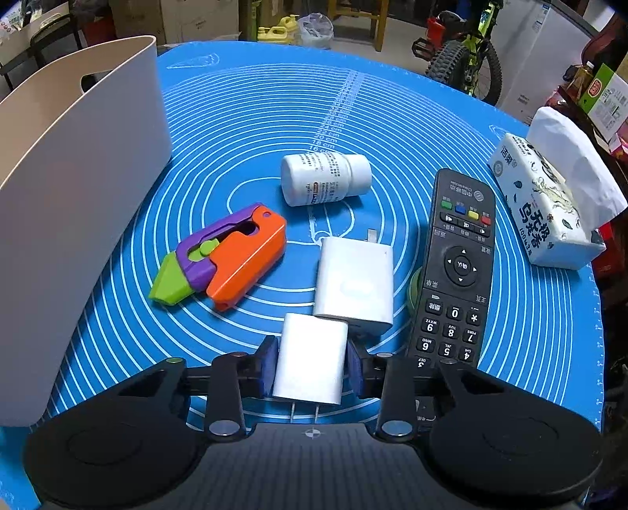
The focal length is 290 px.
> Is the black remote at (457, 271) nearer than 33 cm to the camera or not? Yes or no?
yes
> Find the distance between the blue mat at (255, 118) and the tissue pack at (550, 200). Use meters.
0.292 m
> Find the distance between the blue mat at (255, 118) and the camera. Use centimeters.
26.6 cm
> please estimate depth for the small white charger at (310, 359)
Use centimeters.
13.0 cm
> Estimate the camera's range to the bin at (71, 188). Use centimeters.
11.6 cm
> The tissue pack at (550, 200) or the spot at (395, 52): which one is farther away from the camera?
the spot at (395, 52)
